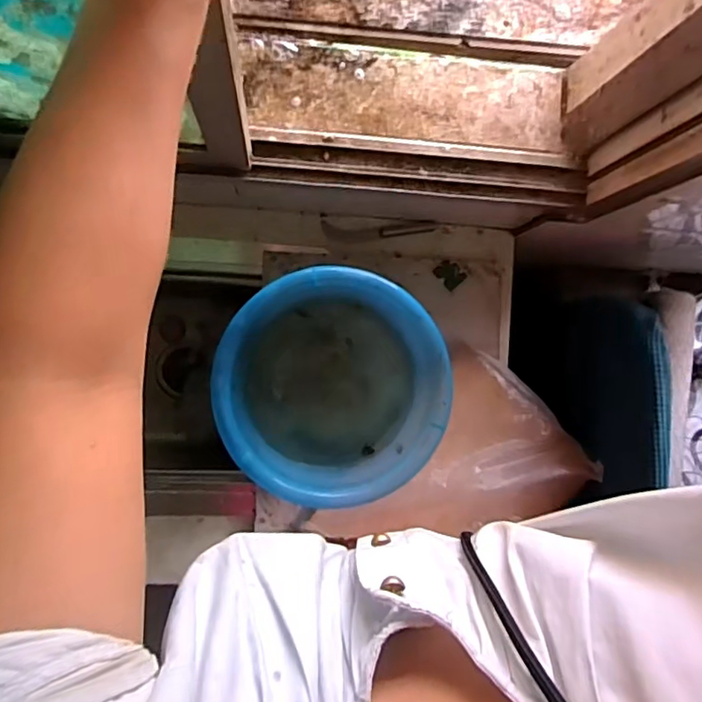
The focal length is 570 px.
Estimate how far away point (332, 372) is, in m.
0.74
